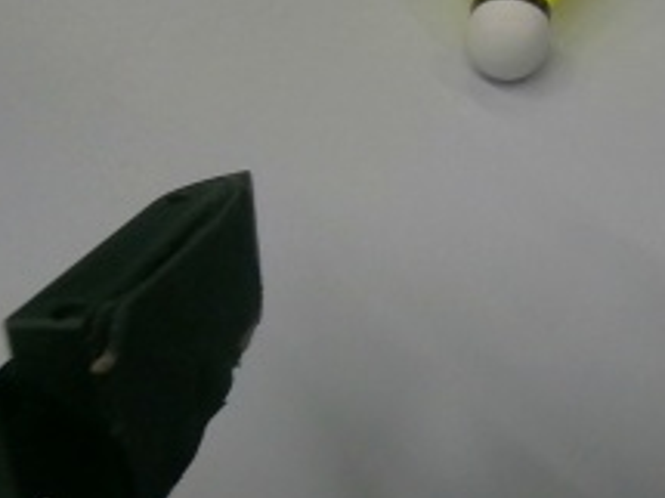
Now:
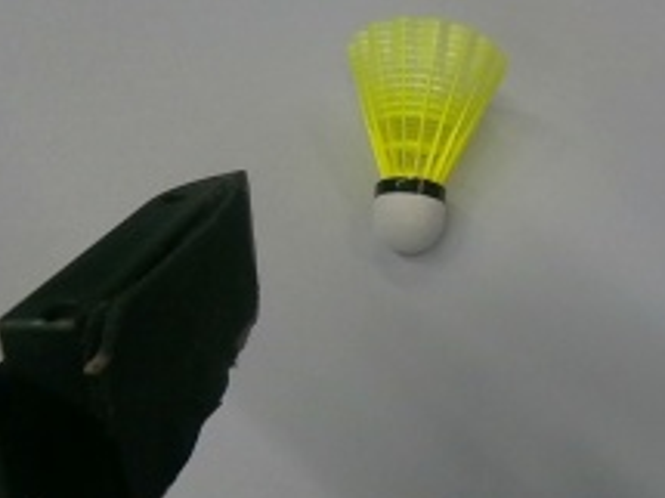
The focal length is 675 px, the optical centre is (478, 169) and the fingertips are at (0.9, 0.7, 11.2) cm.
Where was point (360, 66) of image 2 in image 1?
out of view
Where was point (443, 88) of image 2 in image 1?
out of view
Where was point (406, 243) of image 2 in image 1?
[503, 64]
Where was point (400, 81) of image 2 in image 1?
out of view
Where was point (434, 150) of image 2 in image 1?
out of view
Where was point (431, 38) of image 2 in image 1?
out of view
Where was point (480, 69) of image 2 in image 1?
out of view
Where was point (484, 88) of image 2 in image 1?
out of view
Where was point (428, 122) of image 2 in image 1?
out of view
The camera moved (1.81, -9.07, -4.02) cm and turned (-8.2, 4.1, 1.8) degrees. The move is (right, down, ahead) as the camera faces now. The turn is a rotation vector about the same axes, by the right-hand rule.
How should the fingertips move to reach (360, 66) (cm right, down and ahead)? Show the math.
Same point in image 1: out of view, so can't triangulate
Depth ≈ 25.7 cm
Right of the camera = (x − centre x) × depth / focal length = (360 − 478) × 25.7 / 675 = -4.5 cm
Down from the camera = (y − centre y) × depth / focal length = (66 − 169) × 25.7 / 675 = -3.9 cm
From the fingertips = (right, down, depth) − fingertips = (-4.5, -3.9, 25.7) − (0.9, 0.7, 11.2) = (-5.4, -4.6, 14.5) cm
Would the fingertips close on that exact spot? no
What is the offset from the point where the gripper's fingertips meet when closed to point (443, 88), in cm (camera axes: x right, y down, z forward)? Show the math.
Same point in image 1: out of view, so can't triangulate
Depth ≈ 24.7 cm
Right of the camera = (x − centre x) × depth / focal length = (443 − 478) × 24.7 / 675 = -1.3 cm
Down from the camera = (y − centre y) × depth / focal length = (88 − 169) × 24.7 / 675 = -3.0 cm
From the fingertips = (right, down, depth) − fingertips = (-1.3, -3.0, 24.7) − (0.9, 0.7, 11.2) = (-2.2, -3.7, 13.5) cm
Would the fingertips close on that exact spot? no
